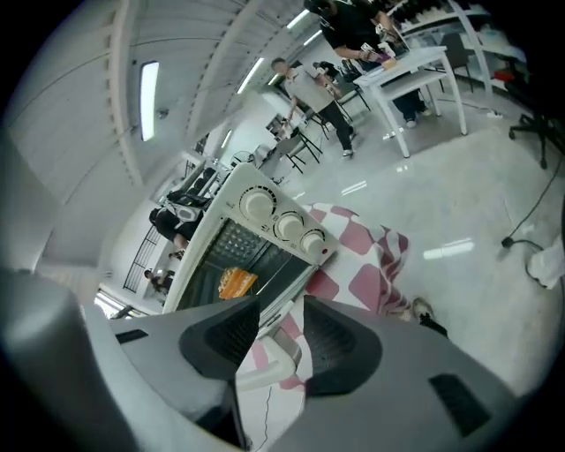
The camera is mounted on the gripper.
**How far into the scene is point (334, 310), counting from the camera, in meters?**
0.07 m

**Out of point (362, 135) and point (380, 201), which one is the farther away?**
point (362, 135)

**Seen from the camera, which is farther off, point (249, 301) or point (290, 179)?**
point (290, 179)

